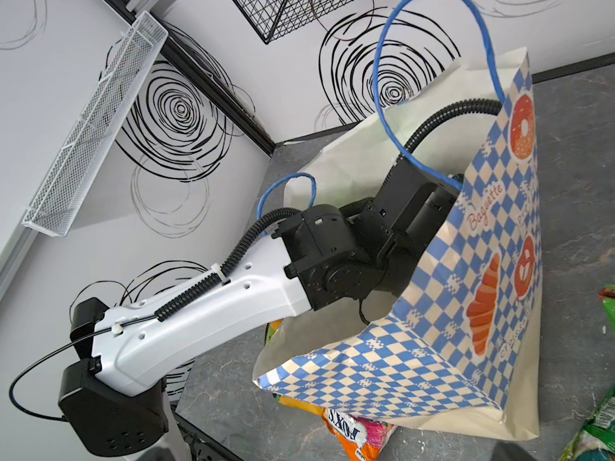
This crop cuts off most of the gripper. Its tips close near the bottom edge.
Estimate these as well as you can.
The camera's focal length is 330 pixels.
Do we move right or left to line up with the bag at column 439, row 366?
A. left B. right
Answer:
B
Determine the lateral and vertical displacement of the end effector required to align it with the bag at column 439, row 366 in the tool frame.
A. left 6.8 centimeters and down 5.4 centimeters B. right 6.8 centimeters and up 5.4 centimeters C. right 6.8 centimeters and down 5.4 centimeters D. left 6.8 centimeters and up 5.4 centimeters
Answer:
C
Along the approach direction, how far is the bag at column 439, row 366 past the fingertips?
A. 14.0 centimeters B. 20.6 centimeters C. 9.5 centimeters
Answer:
C
